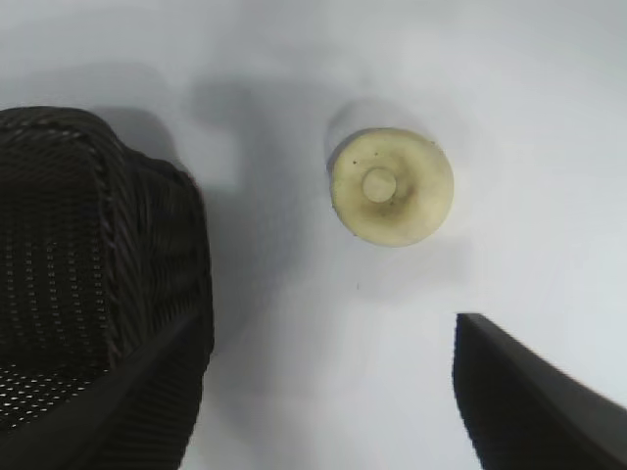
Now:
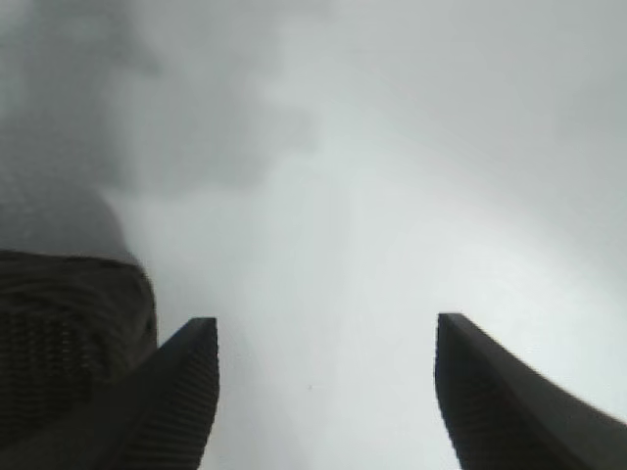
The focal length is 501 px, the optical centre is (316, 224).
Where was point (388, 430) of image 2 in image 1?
[368, 339]
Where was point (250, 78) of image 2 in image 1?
[176, 31]
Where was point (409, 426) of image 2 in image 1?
[390, 330]
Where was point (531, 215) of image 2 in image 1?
[456, 65]
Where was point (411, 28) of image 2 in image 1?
out of view
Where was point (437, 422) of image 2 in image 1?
[418, 320]
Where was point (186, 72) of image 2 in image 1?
[129, 45]
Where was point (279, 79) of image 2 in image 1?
[198, 23]
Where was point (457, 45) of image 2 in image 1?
out of view
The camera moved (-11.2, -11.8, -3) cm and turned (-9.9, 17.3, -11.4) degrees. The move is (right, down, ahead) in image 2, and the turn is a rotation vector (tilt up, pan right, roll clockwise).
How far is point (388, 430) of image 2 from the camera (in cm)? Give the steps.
In image 1: (368, 339)
Lens distortion: small
With the camera's turn undone = (368, 339) rotated by (9.9, -17.3, 11.4) degrees = (201, 245)
Parallax in x = 201 - 388 = -187 px
Pixels from centre = 201 - 316 = -115 px
Depth = (focal length * move right - pixels from centre * move ahead) / parallax = (501 * (-11.2) - (-115) * (-3)) / (-187) = (-5611.2 - 345) / (-187) = -5956.2 / (-187) = 31.9 cm
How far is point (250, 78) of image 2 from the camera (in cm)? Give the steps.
In image 1: (176, 31)
Lens distortion: small
With the camera's turn undone = (176, 31) rotated by (9.9, -17.3, 11.4) degrees = (32, -162)
Parallax in y = -162 - 78 = -240 px
Pixels from centre = -162 - 224 = -386 px
Depth = (focal length * move down - pixels from centre * move ahead) / parallax = (501 * (-11.8) - (-386) * (-3)) / (-240) = (-5911.8 - 1158) / (-240) = -7069.8 / (-240) = 29.5 cm
